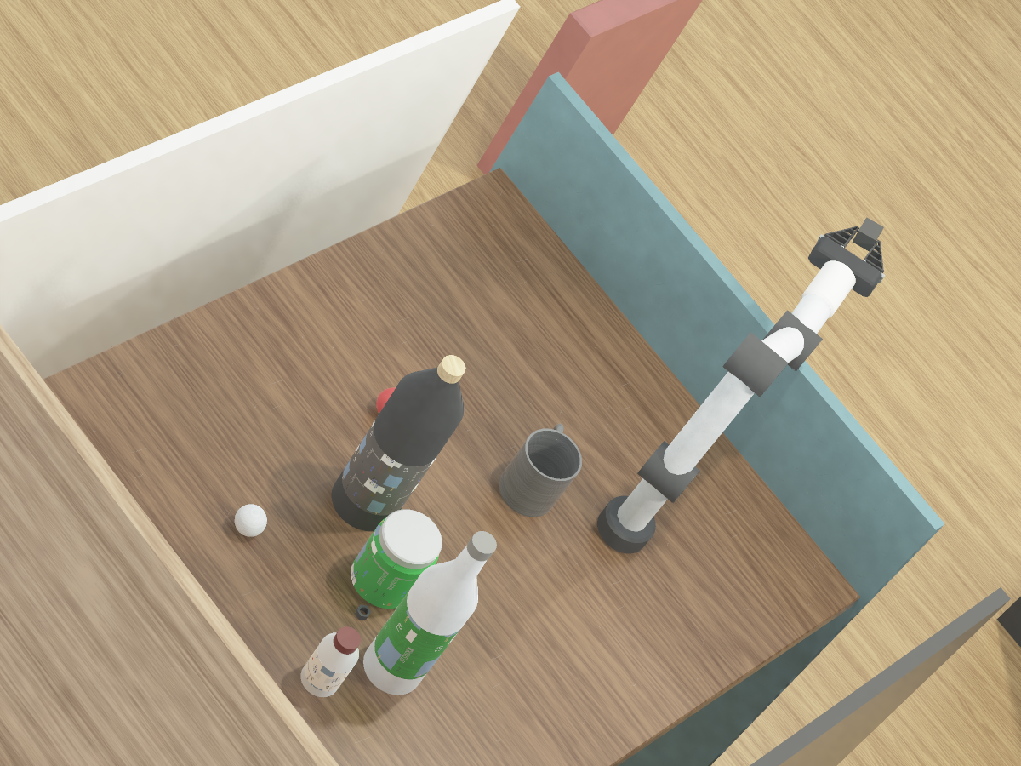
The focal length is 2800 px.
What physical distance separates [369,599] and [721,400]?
0.497 m

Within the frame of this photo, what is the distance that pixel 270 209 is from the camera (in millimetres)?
3840

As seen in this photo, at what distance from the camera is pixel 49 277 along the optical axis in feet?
11.551

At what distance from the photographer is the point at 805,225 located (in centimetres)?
551.8

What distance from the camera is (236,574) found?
3.410m

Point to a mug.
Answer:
(540, 471)

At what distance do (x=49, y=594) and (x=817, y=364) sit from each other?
2472 millimetres

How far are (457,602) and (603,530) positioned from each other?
0.444 metres

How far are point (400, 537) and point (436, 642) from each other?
0.517 ft

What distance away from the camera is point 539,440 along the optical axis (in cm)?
362.5

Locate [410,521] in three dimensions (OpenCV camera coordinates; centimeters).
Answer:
(-12.2, 16.8, 341.5)

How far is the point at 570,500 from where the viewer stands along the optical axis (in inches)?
144.77

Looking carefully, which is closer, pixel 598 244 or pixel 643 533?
pixel 643 533

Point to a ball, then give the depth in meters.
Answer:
(250, 520), 3.417 meters

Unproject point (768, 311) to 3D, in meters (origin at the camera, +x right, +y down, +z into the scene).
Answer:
(0.492, -0.137, 5.346)

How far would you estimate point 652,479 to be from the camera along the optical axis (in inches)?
139.88

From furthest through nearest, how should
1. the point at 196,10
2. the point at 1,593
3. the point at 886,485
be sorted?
1. the point at 196,10
2. the point at 886,485
3. the point at 1,593

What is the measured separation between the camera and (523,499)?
11.838 ft

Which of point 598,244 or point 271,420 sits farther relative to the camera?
point 598,244
